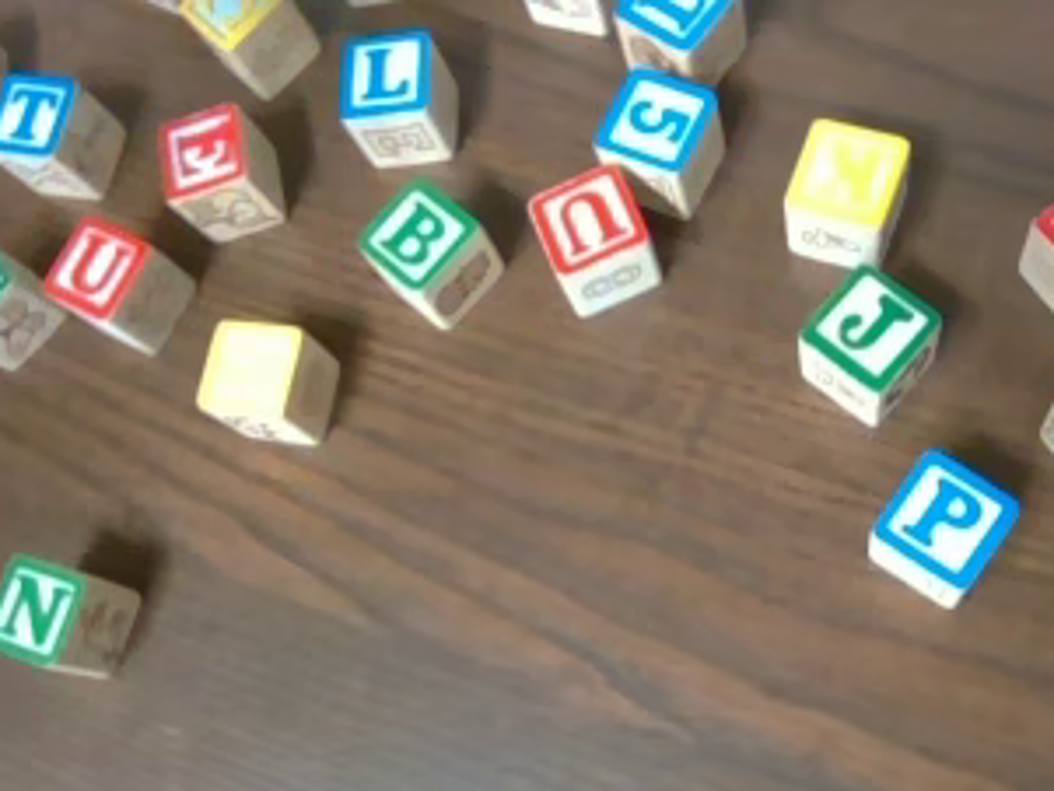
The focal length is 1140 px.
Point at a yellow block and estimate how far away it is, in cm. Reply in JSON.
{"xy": [845, 187], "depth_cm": 33.4}
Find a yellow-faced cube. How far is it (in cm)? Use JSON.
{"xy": [271, 372], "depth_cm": 35.3}
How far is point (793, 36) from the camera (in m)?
0.381
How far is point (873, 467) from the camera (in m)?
0.346
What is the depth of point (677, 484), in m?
0.355
